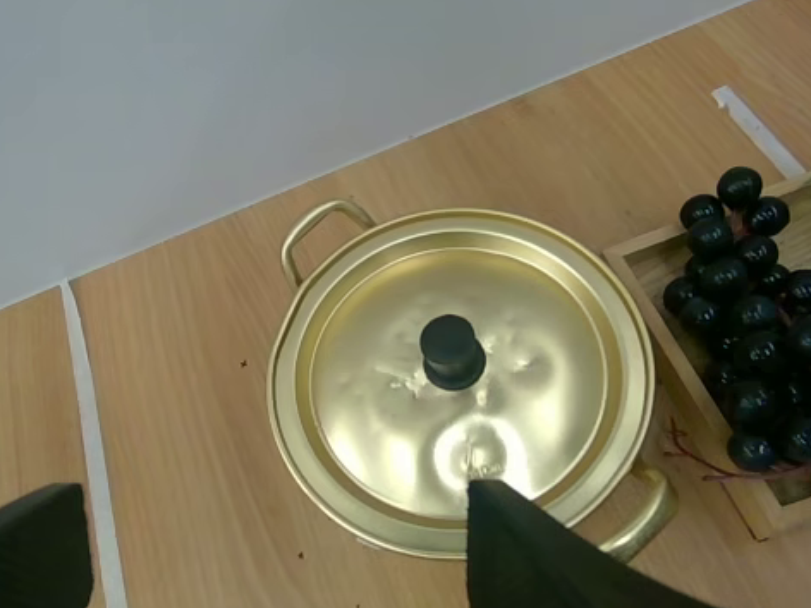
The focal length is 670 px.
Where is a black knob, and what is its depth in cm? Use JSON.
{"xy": [452, 349], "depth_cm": 27.4}
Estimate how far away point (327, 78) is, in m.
0.394
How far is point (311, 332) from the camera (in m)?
0.324
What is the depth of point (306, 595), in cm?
34.1
